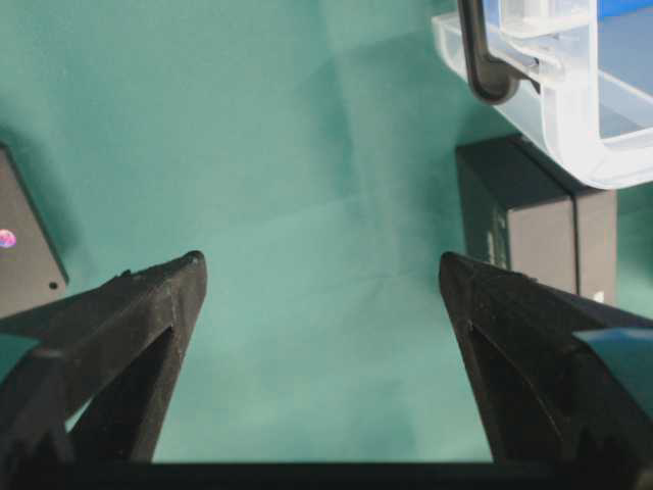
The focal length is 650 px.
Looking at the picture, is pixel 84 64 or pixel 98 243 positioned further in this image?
pixel 98 243

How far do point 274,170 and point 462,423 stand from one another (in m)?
0.253

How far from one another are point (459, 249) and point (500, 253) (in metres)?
0.078

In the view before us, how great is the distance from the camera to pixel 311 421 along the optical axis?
1.562ft

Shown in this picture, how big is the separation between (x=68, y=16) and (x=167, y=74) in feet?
0.181

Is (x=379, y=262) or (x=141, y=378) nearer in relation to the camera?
(x=141, y=378)

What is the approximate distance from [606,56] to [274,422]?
32.2 centimetres

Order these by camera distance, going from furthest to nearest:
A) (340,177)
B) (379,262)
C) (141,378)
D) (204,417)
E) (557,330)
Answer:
(204,417) > (379,262) > (340,177) > (141,378) > (557,330)

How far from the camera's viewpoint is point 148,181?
0.373 meters

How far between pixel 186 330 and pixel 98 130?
0.774ft

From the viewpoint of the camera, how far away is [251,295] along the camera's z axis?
41.7cm

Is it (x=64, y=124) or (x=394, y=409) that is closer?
(x=64, y=124)

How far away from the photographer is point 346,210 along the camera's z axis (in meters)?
0.397

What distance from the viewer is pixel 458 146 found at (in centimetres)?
38.7

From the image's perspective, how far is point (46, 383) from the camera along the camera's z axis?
0.295 ft

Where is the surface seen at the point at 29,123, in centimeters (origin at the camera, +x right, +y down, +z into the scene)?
(-15.4, -6.3, 34.9)

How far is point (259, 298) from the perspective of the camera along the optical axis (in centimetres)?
41.9

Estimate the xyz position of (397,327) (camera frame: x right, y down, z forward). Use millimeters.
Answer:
(56, 59, 444)

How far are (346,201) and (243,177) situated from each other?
0.064m

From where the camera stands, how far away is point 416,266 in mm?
423

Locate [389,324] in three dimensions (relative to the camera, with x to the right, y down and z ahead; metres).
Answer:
(0.050, 0.057, 0.442)

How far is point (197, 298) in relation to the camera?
160mm

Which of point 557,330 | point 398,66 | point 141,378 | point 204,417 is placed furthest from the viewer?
point 204,417
